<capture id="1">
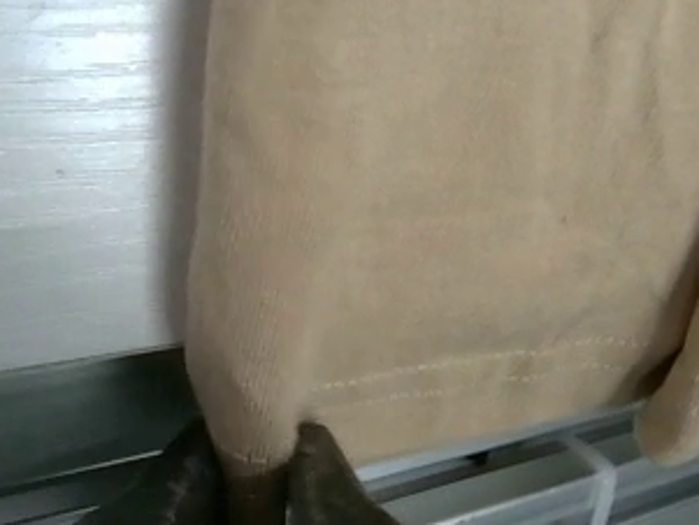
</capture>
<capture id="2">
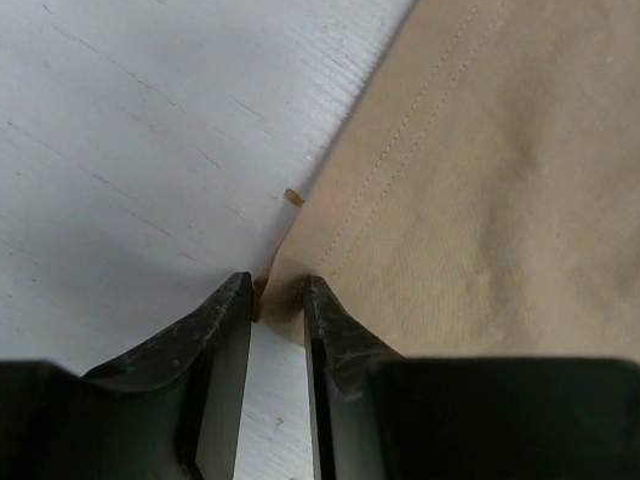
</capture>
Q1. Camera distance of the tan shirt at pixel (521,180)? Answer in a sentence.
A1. I'd estimate 15.0 centimeters.

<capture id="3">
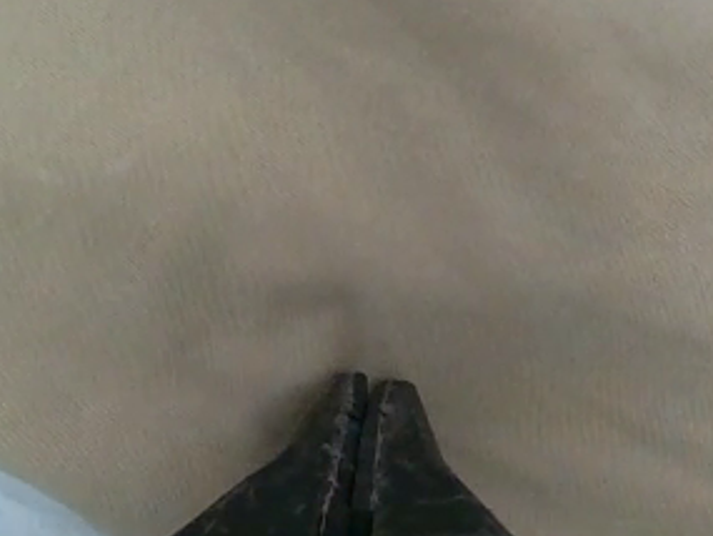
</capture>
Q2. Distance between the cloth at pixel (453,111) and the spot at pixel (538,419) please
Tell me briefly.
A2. Estimated: 4.8 centimeters.

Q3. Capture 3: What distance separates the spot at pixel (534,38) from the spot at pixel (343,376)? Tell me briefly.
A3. Approximately 5.8 centimeters.

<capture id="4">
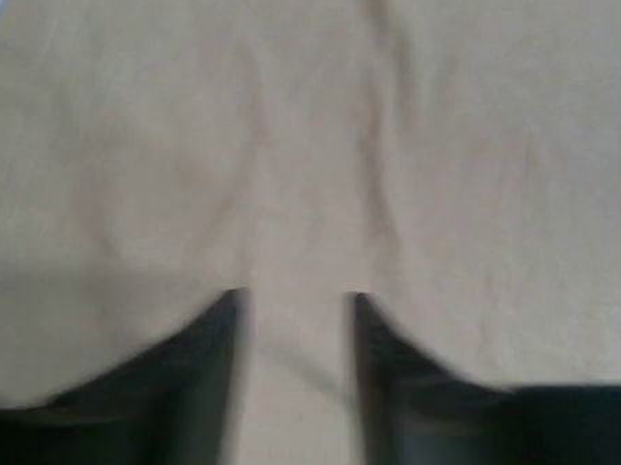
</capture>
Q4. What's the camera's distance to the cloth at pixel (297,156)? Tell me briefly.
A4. Estimated at 22.2 centimeters.

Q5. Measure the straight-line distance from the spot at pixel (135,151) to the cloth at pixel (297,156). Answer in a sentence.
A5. It comes to 6.4 centimeters.

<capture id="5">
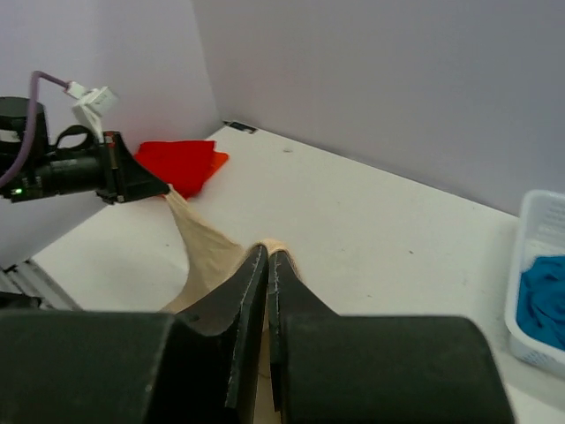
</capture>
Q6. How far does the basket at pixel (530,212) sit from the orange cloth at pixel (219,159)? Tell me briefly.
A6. Around 74.1 centimeters, point to point.

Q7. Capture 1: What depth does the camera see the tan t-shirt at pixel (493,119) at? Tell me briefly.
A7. Somewhere near 13.3 centimeters.

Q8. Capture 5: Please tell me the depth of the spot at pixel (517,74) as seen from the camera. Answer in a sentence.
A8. That's 60.2 centimeters.

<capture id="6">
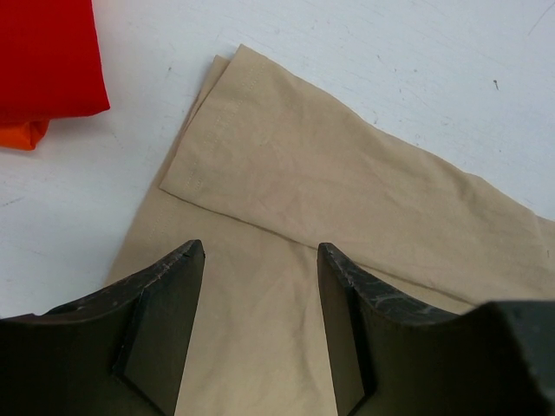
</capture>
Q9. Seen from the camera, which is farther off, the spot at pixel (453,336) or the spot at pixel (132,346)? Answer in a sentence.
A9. The spot at pixel (132,346) is further away.

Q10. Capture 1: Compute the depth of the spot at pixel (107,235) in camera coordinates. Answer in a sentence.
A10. The camera is 11.1 centimeters from the spot at pixel (107,235).

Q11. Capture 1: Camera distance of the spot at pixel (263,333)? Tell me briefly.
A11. About 12.0 centimeters.

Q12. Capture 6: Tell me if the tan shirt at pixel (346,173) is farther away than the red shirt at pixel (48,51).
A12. yes

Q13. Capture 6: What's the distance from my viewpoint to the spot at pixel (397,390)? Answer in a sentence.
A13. It's 6.3 centimeters away.

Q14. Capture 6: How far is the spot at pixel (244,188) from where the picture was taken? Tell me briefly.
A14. Approximately 25.2 centimeters.

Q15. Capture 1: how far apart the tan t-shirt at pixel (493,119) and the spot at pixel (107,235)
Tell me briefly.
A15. About 5.7 centimeters apart.

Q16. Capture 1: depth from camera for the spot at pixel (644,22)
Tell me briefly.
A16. Somewhere near 14.1 centimeters.

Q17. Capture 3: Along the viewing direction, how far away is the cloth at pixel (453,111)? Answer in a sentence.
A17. I'd say 15.1 centimeters.

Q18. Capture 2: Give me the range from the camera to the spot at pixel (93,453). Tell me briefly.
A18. 4.8 centimeters, roughly.

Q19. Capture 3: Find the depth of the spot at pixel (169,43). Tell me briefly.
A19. 15.5 centimeters, roughly.

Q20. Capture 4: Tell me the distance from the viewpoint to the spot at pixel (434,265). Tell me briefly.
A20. About 26.3 centimeters.

